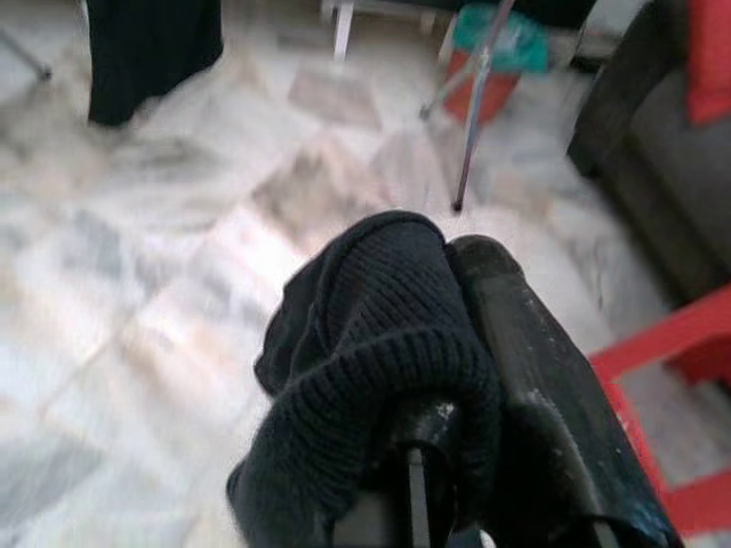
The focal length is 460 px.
Q: Please determine how far apart pixel (135, 512) and pixel (238, 383) are. (in m)
A: About 0.243 m.
Q: What depth would a depth sensor at the camera report for pixel (205, 477)? (in m)
A: Depth: 0.745 m.
Q: Compute the norm of the vector from pixel (478, 88) to pixel (205, 477). (in m)
A: They're about 0.993 m apart.
Q: Is the gap between the camera and pixel (459, 218) smaller than 2 m?
A: Yes
Q: Find the distance between pixel (135, 512) and the camera. (in m)
A: Around 0.702 m.
Q: How far off is pixel (238, 383) from whoever took this picture? (in m)
A: Depth: 0.839 m.
